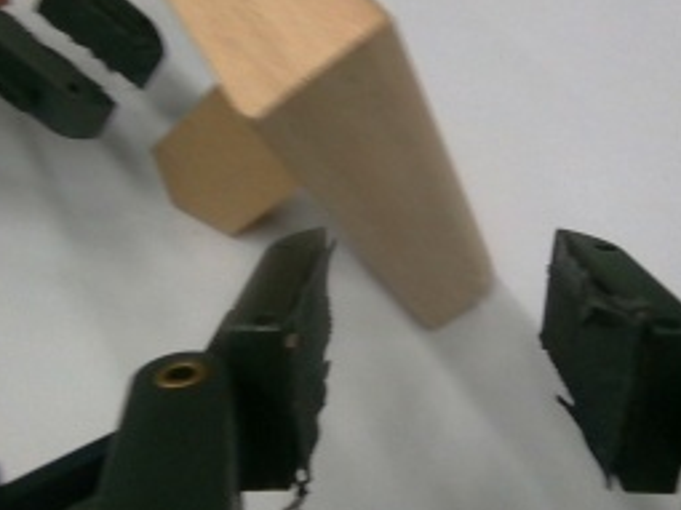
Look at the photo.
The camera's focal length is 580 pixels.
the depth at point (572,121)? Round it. That's 24 centimetres.
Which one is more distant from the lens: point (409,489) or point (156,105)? Point (156,105) is more distant.
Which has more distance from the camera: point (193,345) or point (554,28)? Point (554,28).
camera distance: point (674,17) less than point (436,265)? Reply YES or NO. NO
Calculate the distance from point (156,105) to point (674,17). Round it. That's roughly 26 centimetres.
